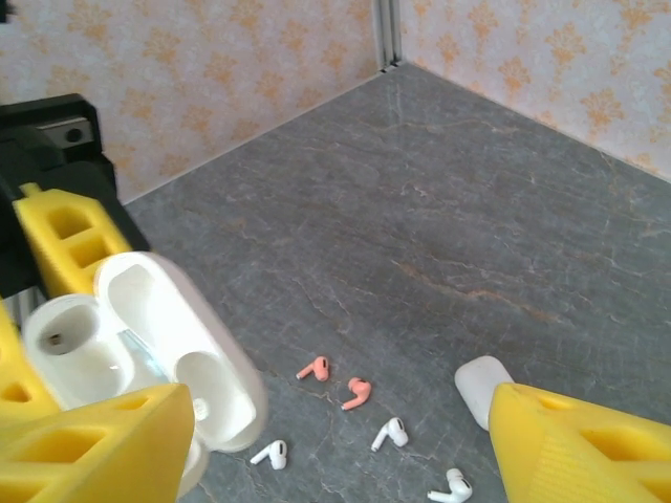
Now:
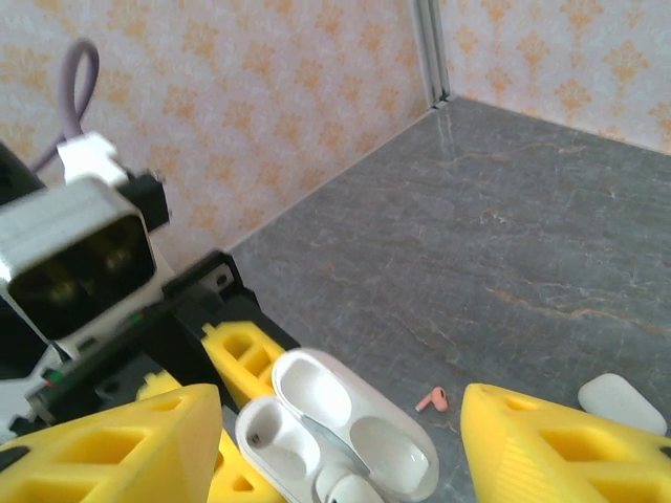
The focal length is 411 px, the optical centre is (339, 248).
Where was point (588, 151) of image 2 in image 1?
[520, 133]
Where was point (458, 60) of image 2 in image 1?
[412, 22]
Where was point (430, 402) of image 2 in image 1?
[311, 371]
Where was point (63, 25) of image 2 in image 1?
out of view
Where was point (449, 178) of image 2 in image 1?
[380, 145]
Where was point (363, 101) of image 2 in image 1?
[307, 52]
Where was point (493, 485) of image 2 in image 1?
on the gripper
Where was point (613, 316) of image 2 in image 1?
[507, 300]
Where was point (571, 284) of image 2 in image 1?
[474, 265]
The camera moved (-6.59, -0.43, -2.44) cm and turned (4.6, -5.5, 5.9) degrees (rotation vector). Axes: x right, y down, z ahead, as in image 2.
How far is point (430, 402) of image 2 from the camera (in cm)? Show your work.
In image 1: (311, 371)
Lens distortion: small
With the camera's turn undone = (311, 371) rotated by (-4.6, 5.5, -5.9) degrees = (365, 408)
Parallax in x = 365 − 430 = -65 px
Pixels from centre = 365 − 339 = 26 px
Depth = (focal length × move right − pixels from centre × move ahead) / parallax = (411 × (-6.59) − 26 × (-2.44)) / (-65) = (-2708.49 − (-63.44)) / (-65) = -2645.05 / (-65) = 40.7 cm
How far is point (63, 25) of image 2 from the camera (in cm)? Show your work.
In image 1: out of view, so can't triangulate
Depth ≈ 51.1 cm
